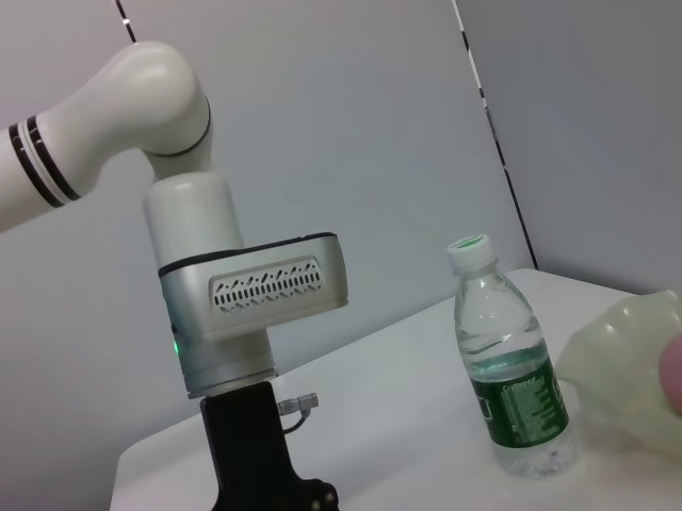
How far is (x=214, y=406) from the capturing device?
382 mm

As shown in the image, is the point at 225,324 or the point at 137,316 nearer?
the point at 225,324

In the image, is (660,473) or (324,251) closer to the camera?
(324,251)

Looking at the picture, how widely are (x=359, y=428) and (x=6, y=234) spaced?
46.9cm

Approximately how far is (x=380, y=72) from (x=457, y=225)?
9.07 inches

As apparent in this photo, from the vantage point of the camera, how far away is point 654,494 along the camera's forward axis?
0.410 meters

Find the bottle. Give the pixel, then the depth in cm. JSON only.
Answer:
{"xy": [510, 374], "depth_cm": 44.4}

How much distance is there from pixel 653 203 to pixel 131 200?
1.913ft

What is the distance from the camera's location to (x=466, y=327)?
45.4 centimetres

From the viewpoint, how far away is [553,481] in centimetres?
45.6

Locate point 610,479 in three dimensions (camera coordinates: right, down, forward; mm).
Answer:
(176, 150, 438)

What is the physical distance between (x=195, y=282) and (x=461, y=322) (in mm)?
195

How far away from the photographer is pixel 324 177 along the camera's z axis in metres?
0.843

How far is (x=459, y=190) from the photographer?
0.888 metres

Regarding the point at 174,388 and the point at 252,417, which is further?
the point at 174,388

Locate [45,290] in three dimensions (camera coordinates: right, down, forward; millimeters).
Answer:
(-363, 40, 781)

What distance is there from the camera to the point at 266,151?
822 millimetres

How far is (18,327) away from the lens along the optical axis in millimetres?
778
